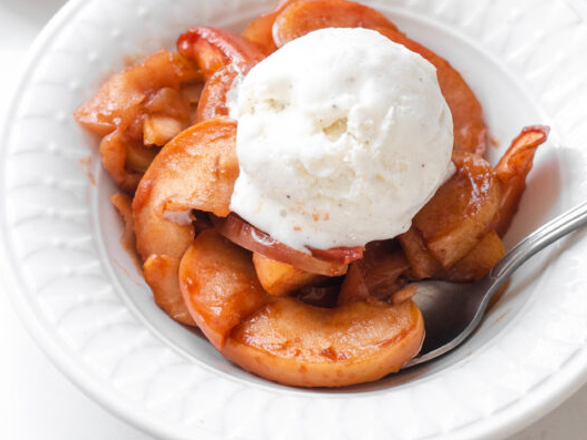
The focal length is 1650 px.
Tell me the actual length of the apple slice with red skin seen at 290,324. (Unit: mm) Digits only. 61
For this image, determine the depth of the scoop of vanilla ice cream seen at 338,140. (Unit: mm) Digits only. 426
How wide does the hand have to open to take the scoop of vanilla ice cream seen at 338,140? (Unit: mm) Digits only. 56
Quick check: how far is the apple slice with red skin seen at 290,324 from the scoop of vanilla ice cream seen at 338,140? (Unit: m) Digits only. 0.049
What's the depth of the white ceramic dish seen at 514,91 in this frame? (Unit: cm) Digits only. 47.5
